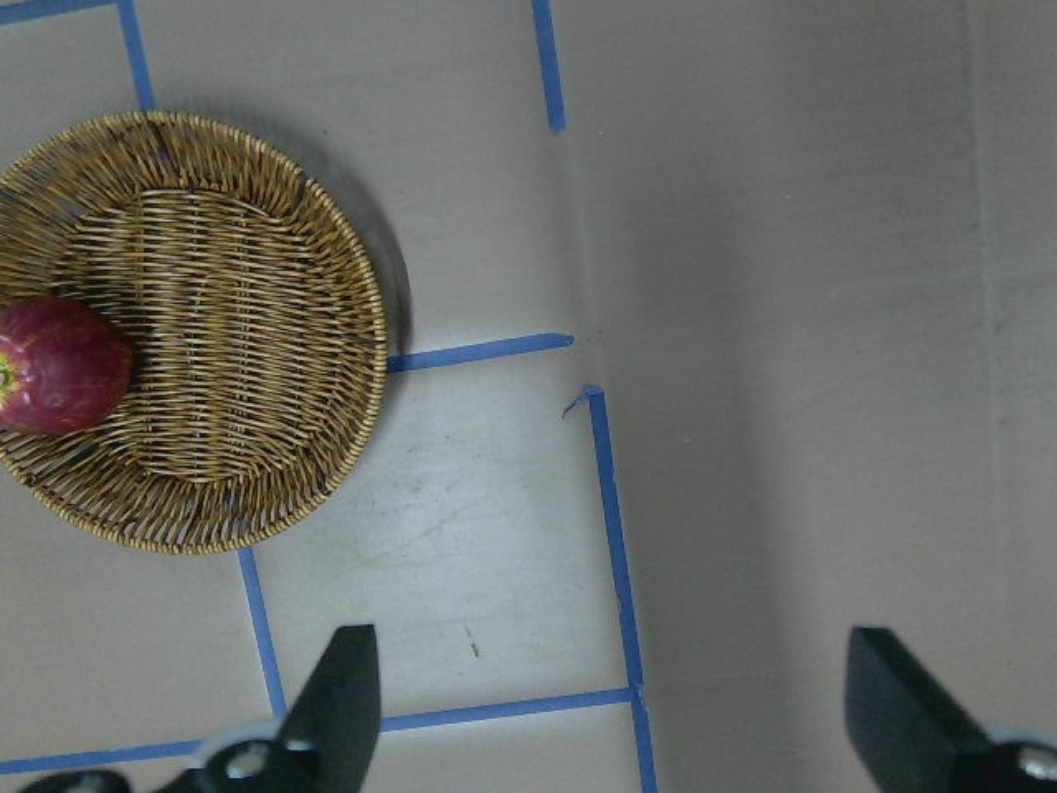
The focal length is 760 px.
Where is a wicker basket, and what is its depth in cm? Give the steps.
Position in the image: (170, 222)
Opposite edges: (193, 118), (193, 552)
Size in pixels = 552 - 118 = 434 px
Actual size ~ 26.8 cm
Distance from the camera = focal length * actual size / size in pixels = 760 * 26.8 / 434 = 46.9 cm
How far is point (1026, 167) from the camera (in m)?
0.443
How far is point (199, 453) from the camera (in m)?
0.500
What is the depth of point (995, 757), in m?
0.105
